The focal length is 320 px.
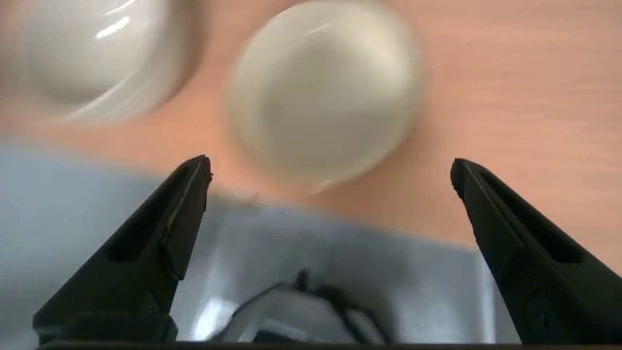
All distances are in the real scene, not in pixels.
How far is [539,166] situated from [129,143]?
1.094ft

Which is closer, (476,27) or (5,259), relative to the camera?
(476,27)

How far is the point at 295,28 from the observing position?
0.285m

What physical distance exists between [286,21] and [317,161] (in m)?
0.142

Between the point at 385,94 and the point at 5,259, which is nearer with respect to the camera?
the point at 385,94

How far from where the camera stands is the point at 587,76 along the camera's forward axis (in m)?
0.209

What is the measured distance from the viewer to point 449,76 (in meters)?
0.234

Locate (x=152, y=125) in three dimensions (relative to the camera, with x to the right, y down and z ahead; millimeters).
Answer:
(-150, -47, 297)

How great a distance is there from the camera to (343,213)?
0.740ft

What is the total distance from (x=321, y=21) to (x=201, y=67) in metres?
0.120

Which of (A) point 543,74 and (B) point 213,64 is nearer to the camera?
(A) point 543,74

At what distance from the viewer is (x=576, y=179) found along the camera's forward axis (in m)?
0.194

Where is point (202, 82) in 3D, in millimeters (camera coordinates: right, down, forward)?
(-102, -88, 296)

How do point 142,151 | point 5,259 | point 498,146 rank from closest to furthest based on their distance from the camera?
point 498,146
point 142,151
point 5,259

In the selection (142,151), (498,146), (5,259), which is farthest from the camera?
(5,259)

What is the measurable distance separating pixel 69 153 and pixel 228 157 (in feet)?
0.594

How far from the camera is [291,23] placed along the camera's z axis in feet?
0.947

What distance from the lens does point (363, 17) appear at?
266 mm

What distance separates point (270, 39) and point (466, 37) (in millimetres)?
164

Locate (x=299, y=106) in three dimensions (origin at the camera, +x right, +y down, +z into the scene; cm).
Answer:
(-0.9, -5.7, 26.0)

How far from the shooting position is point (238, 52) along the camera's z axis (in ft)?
0.969

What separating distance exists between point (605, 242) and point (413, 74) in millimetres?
159

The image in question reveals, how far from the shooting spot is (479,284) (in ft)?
0.632
